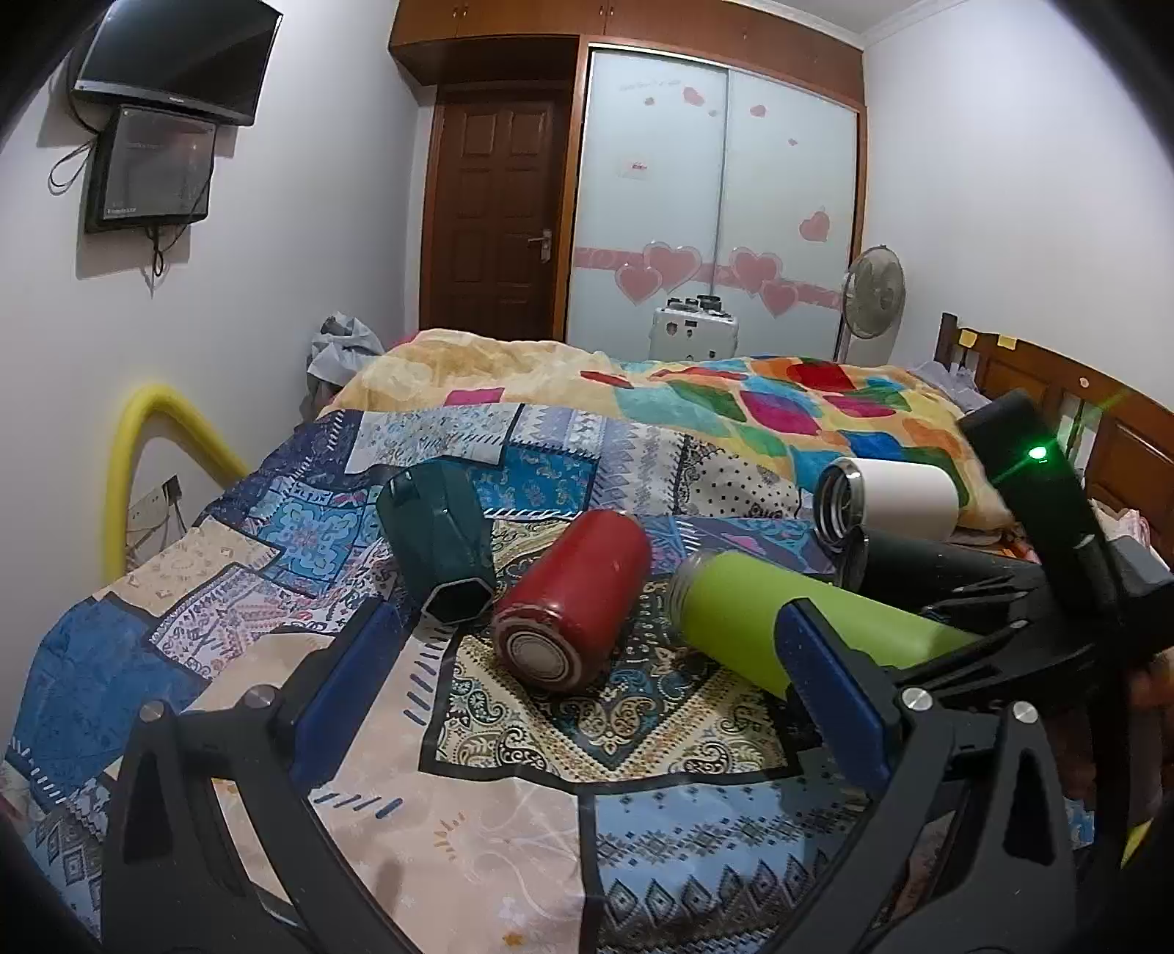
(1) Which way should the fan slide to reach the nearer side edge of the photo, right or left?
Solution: right
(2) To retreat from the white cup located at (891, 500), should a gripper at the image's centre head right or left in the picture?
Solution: left
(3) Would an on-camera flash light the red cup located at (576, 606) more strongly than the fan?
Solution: yes
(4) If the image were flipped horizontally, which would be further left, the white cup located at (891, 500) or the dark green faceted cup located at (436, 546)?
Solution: the white cup
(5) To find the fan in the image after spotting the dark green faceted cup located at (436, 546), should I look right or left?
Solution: right
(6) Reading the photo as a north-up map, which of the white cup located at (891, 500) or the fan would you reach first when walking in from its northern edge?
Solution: the fan
